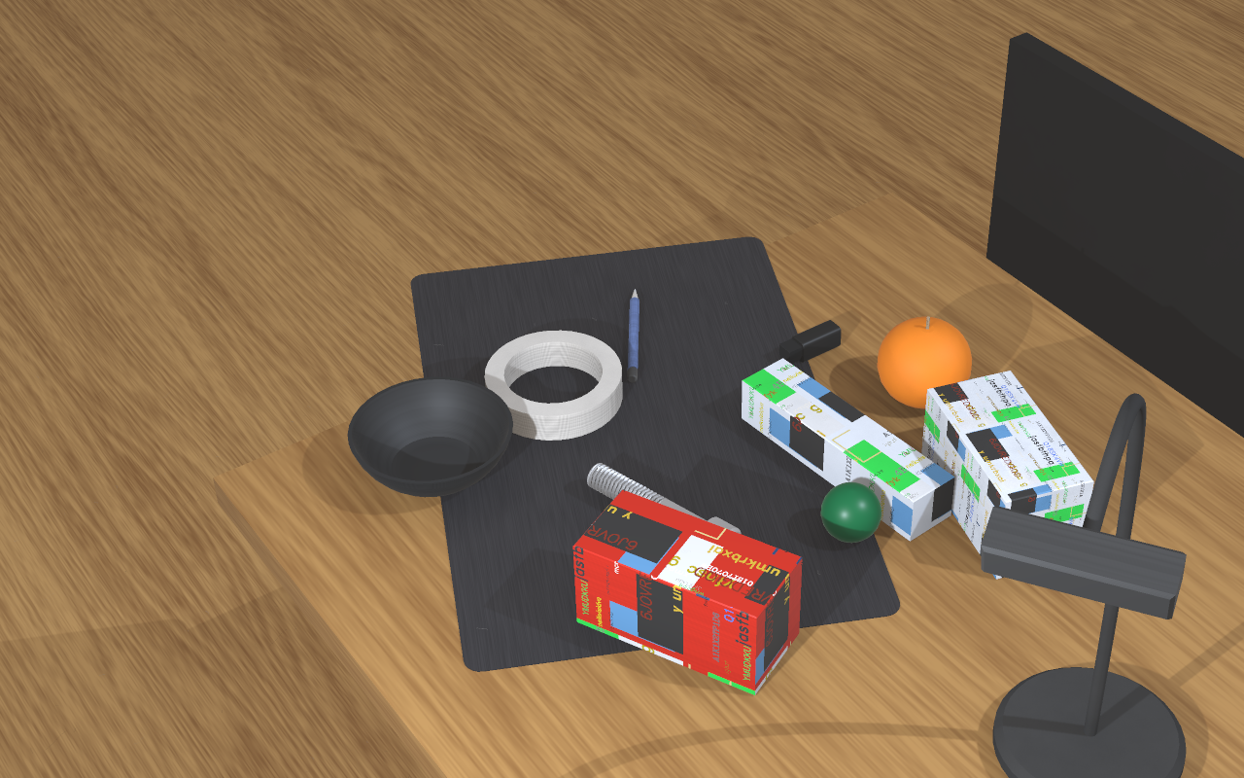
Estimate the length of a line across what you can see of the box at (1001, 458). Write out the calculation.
True size ≈ 7.9 cm
Edges: (954, 483), (1055, 431)
Size in the image = sqrt((1055 - 954)^2 + (483 - 431)^2) = 114 px
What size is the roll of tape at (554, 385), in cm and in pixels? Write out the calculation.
True size ≈ 10.4 cm
Edges: (485, 385), (621, 385)
Size in the image = 621 - 485 = 136 px
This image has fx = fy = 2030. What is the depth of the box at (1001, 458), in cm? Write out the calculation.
Depth = focal length * true size / size in the image = 2030 * 7.9 / 114 = 140.7 cm
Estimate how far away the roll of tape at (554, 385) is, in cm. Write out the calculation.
Depth = focal length * true size / size in the image = 2030 * 10.4 / 136 = 155.2 cm
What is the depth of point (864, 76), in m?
3.751
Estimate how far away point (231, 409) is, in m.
3.039
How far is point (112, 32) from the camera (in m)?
3.951
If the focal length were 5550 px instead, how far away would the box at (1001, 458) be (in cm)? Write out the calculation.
Depth = focal length * true size / size in the image = 5550 * 7.9 / 114 = 384.6 cm
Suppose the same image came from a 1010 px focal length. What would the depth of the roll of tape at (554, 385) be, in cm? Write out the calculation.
Depth = focal length * true size / size in the image = 1010 * 10.4 / 136 = 77.2 cm
